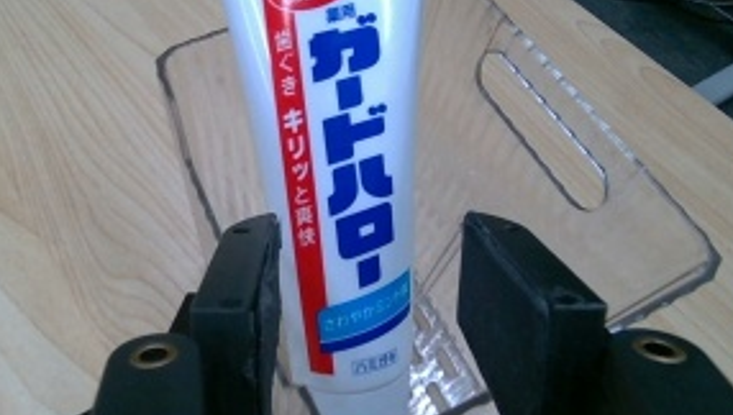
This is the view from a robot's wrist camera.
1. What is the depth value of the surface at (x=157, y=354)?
Roughly 2.6in.
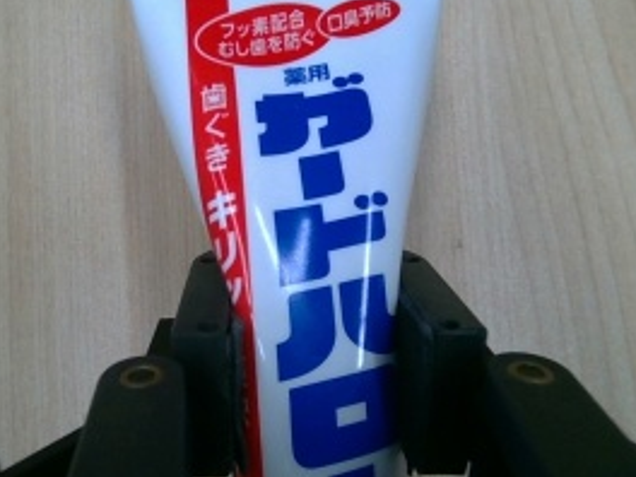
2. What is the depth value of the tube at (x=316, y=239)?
Roughly 3.0in.
